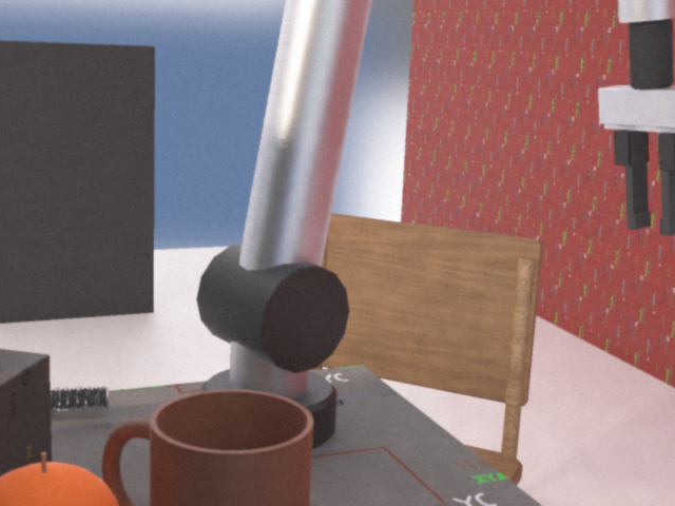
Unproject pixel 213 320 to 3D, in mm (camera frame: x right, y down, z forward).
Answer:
(-89, 49, 695)

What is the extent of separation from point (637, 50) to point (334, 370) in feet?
1.404

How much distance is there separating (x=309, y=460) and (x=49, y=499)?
12.9 centimetres

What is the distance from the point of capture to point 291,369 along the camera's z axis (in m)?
0.667

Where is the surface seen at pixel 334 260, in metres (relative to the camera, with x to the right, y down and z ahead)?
(-0.005, 0.015, 1.765)

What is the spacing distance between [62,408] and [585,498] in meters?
2.090

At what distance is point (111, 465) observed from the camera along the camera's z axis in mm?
529

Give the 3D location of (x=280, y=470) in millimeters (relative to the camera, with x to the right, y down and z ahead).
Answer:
(-28, 106, 473)

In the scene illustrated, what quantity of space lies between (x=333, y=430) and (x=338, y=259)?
1061 millimetres

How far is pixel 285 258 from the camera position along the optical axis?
0.665 meters

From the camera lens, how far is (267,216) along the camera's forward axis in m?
0.666

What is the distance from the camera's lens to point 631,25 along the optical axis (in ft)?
3.085

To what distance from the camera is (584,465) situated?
9.072 feet

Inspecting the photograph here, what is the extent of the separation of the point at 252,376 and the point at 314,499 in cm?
10.5

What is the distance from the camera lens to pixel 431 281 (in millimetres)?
1695

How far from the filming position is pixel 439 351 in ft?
5.621

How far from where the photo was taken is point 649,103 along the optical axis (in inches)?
37.35
